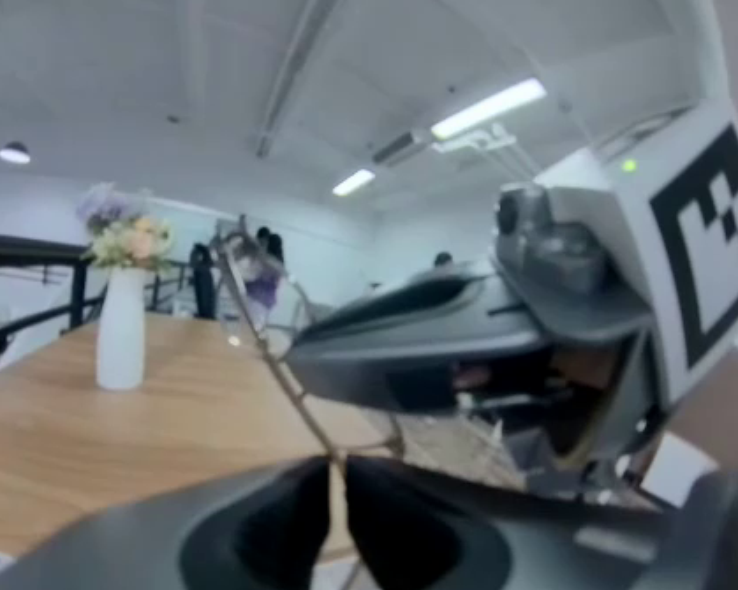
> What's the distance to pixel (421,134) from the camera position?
2728 millimetres
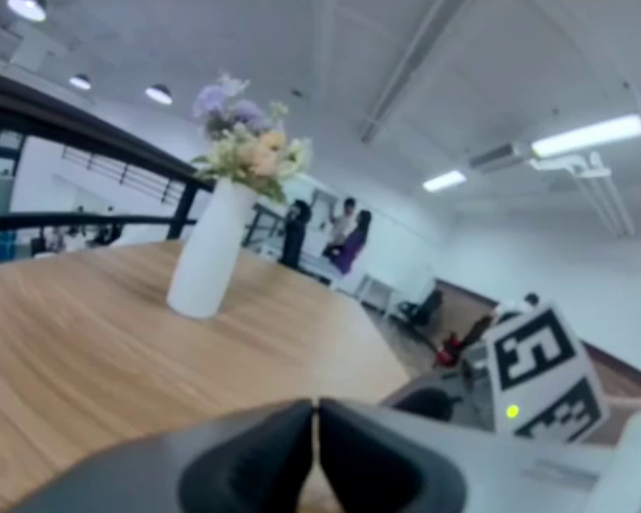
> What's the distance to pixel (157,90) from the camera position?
3266 millimetres
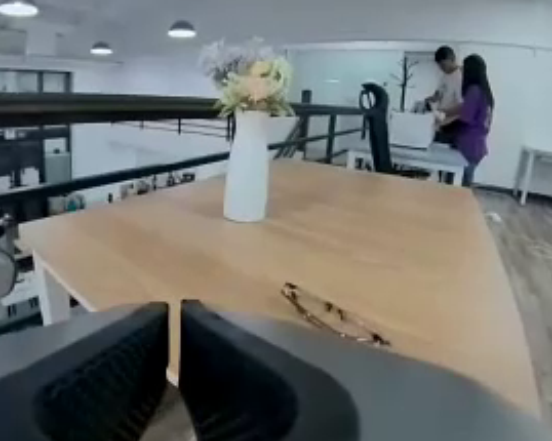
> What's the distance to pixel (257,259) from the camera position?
511 millimetres
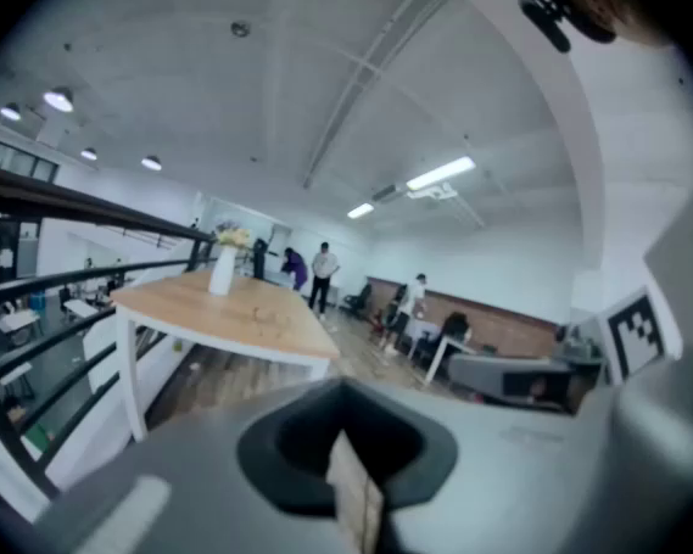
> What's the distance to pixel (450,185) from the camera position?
2458 millimetres
